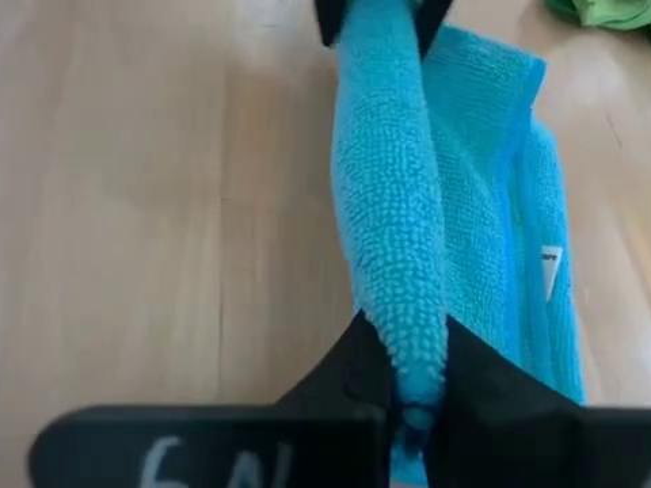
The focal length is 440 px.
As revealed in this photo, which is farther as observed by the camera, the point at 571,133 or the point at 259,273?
the point at 571,133

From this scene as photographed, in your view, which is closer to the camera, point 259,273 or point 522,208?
point 259,273

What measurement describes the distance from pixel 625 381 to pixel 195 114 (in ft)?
0.62

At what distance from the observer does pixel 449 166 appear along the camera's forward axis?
0.15m

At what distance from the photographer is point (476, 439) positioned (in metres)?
0.06

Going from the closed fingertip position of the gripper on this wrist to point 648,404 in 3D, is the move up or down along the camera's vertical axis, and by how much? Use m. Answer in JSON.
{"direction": "down", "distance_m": 0.046}

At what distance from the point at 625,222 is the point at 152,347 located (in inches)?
8.41

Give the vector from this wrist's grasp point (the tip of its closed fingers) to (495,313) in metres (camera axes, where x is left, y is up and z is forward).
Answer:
(-0.035, -0.004, 0.028)

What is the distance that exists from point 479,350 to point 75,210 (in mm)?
110

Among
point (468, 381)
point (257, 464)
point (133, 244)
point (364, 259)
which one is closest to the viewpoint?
point (257, 464)

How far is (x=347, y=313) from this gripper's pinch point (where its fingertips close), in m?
0.03

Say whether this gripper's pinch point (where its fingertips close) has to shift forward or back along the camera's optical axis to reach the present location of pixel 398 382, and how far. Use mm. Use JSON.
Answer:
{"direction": "back", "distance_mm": 33}

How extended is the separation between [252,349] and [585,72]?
0.804ft

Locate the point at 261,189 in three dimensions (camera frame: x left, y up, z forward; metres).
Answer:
(0.021, 0.018, 0.145)

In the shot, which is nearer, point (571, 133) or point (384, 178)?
point (384, 178)

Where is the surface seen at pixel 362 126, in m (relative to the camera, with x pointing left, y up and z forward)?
(-0.010, 0.032, 0.118)

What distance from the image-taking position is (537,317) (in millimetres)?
145

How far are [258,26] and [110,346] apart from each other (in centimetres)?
12.7

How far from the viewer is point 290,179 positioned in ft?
0.49

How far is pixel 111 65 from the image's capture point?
14.4cm

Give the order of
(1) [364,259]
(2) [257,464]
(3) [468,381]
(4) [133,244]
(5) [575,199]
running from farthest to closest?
1. (5) [575,199]
2. (4) [133,244]
3. (1) [364,259]
4. (3) [468,381]
5. (2) [257,464]

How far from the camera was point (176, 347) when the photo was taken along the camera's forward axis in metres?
0.12

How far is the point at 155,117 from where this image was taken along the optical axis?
142 millimetres

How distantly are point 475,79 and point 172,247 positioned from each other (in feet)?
0.40

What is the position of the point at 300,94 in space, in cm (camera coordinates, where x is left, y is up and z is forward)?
(0.9, 5.6, 16.6)

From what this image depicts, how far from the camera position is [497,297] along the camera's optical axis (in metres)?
0.14

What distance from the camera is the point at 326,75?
0.568 feet
